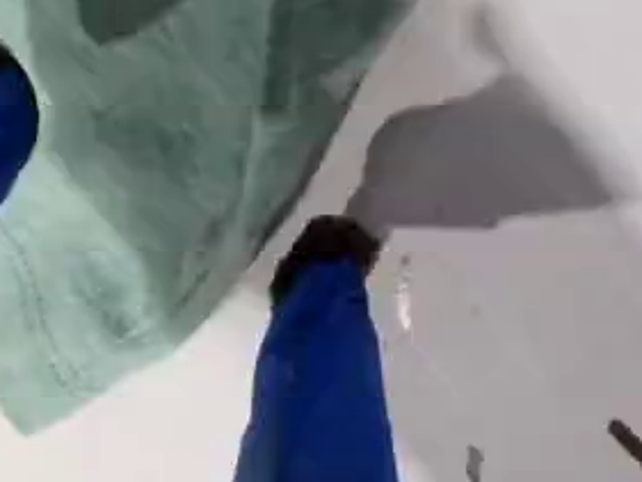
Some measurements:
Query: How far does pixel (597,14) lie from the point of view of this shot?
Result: 4.8 inches.
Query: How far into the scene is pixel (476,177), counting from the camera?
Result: 5.4 inches.
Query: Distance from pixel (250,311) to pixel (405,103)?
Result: 1.5 inches.
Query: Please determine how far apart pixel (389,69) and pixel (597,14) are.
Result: 1.0 inches.
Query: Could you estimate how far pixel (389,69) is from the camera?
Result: 5.4 inches.
